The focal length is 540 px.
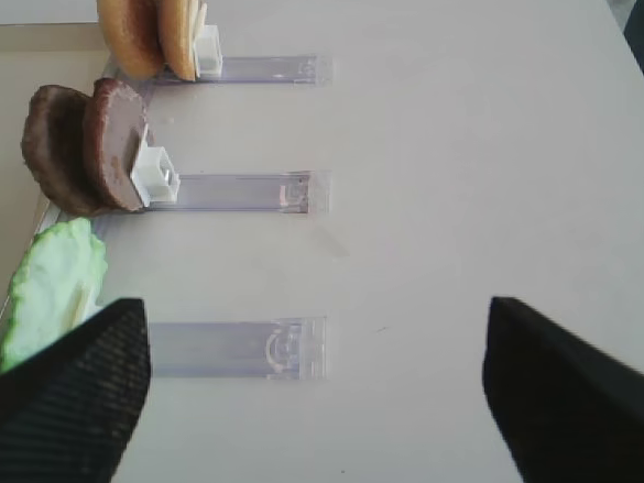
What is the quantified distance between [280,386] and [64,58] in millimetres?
308

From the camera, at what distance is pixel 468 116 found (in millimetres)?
389

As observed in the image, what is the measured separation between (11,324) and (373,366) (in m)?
0.169

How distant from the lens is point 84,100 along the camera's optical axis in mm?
305

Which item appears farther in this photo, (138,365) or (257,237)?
(257,237)

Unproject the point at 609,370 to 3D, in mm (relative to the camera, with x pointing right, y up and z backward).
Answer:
(47, -21, -89)

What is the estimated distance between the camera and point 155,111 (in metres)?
0.386

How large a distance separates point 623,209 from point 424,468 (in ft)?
0.684

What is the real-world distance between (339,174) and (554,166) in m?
0.145

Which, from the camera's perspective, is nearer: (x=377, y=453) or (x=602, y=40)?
(x=377, y=453)

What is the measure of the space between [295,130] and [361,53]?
10.1 cm

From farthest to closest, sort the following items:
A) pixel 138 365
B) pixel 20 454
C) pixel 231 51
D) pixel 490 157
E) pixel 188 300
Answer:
pixel 231 51 → pixel 490 157 → pixel 188 300 → pixel 138 365 → pixel 20 454

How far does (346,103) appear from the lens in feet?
1.296

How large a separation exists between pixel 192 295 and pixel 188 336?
0.024 m

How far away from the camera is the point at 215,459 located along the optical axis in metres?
0.260

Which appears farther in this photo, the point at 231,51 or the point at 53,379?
the point at 231,51

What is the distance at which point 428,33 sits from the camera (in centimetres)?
44.2

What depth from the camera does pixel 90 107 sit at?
0.896 ft

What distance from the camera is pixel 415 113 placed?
1.277 ft

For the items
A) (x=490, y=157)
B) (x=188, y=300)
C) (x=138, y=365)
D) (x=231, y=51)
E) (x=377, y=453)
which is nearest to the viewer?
(x=138, y=365)

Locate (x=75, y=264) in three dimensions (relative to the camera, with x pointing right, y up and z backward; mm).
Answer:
(-120, -11, -262)

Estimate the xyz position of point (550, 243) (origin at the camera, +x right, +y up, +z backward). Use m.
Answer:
(0.139, -0.001, -0.329)

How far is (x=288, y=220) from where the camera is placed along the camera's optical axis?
333 mm
